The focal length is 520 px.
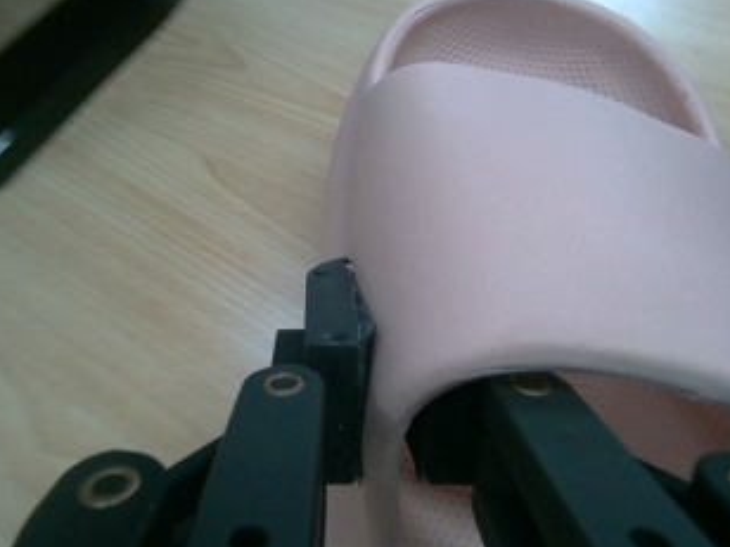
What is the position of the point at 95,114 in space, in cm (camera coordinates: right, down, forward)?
(-10.9, -6.4, 20.0)

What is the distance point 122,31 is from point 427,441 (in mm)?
212

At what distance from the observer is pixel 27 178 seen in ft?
0.60

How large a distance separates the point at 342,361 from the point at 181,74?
0.18m

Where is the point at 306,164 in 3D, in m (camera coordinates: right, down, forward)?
(-0.022, -0.041, 0.195)

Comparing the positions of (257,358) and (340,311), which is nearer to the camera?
(340,311)

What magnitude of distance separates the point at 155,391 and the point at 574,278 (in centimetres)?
12.6

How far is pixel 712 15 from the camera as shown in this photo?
249 millimetres

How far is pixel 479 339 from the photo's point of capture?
0.07 metres

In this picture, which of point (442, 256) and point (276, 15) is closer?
point (442, 256)

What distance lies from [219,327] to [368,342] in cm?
9.3

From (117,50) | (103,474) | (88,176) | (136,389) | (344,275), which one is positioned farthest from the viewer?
(117,50)

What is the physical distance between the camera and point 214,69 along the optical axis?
0.703ft

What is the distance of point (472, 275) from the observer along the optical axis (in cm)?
8.1

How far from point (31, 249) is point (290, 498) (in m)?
0.17

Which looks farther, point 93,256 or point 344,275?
point 93,256

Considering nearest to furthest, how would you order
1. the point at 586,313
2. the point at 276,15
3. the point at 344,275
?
the point at 586,313 < the point at 344,275 < the point at 276,15

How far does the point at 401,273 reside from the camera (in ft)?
0.29

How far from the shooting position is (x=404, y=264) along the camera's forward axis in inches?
3.52

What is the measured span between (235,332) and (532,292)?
11.0cm

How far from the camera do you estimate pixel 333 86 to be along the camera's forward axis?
0.701ft

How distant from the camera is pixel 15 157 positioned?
7.13 inches

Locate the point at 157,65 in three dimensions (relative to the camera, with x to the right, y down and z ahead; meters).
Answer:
(-0.089, -0.089, 0.214)
